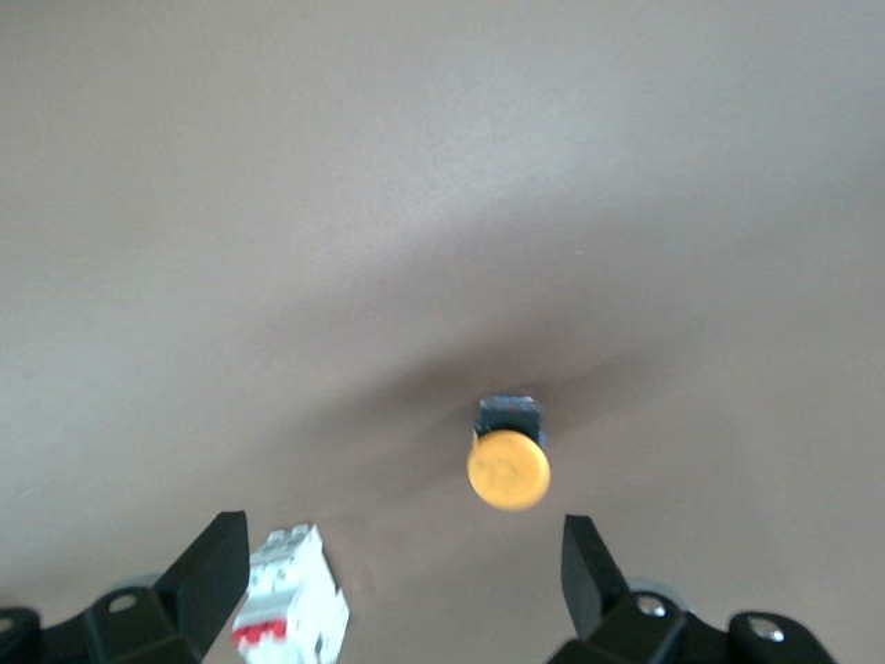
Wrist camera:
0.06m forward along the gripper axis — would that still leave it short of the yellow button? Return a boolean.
true
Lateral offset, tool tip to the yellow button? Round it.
right by 0.04m
